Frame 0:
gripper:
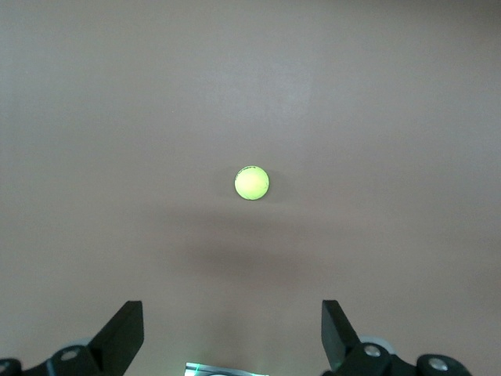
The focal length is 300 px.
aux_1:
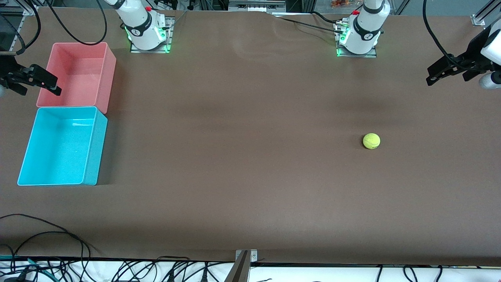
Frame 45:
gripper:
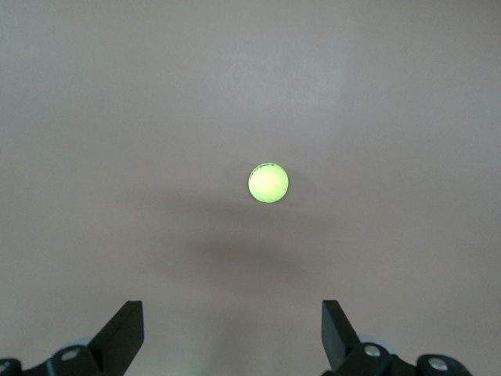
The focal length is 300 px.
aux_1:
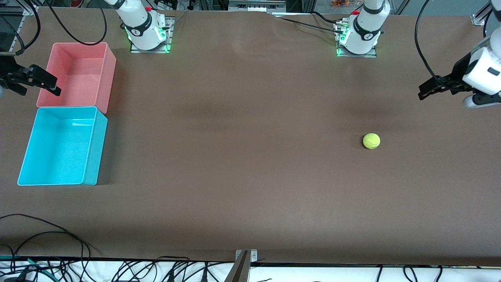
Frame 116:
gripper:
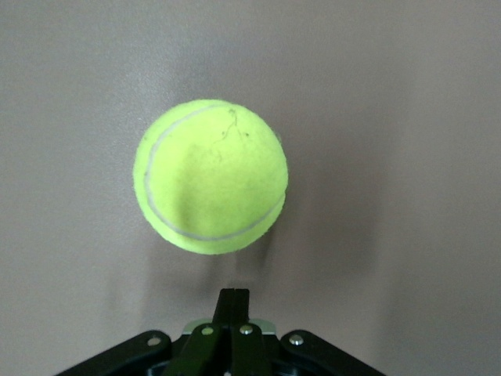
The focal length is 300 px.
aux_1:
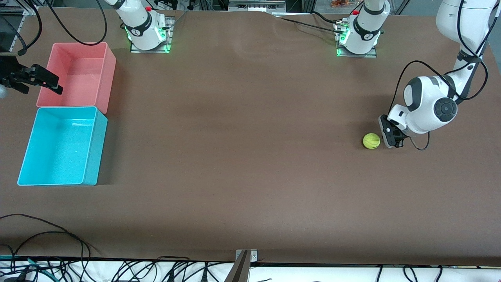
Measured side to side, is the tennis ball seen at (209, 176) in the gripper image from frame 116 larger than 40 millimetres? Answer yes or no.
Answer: yes
